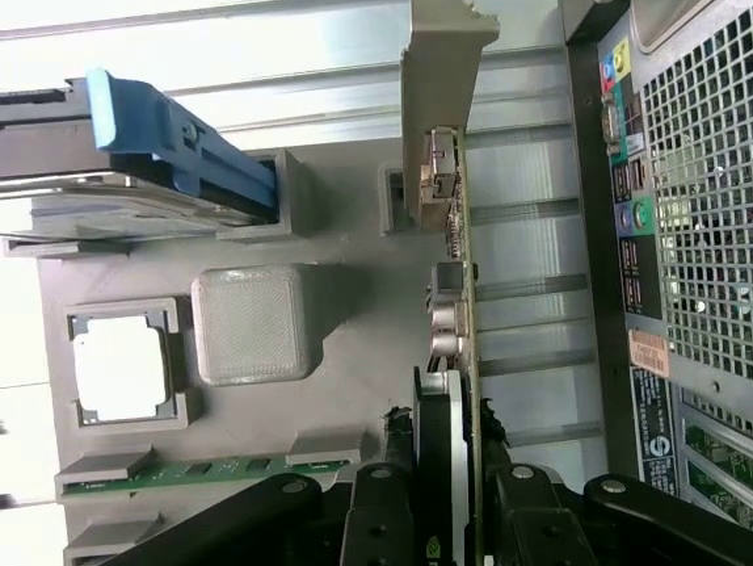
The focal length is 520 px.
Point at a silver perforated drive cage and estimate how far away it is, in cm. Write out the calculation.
Pixel: (730, 134)
Edges: (723, 27), (749, 379)
Apparent span = √((749 - 723)² + (379 - 27)²) = 353 px
Real span ≈ 11.2 cm
Distance = focal length × real span / apparent span = 520 × 11.2 / 353 = 16.5 cm
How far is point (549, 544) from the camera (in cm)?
7.9
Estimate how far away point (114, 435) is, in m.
0.263
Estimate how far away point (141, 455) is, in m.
0.259
